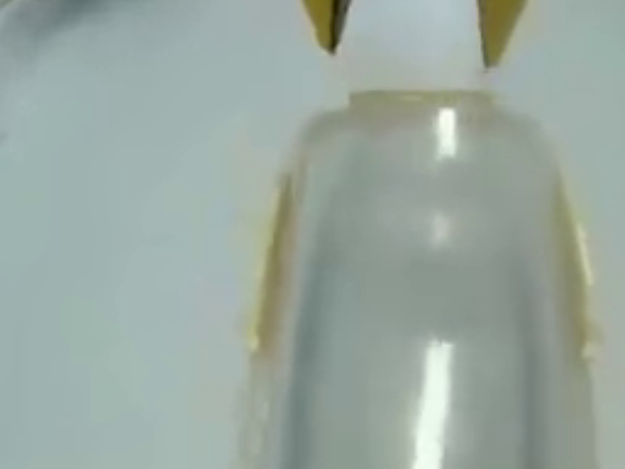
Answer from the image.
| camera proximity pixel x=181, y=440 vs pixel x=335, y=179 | Pixel x=181, y=440. |
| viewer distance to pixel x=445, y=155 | 29.2 centimetres. |
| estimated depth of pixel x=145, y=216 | 30.7 centimetres. |
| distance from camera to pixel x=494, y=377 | 21.2 centimetres. |
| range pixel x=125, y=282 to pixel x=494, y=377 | 20.2 centimetres. |
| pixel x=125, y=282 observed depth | 28.1 centimetres. |
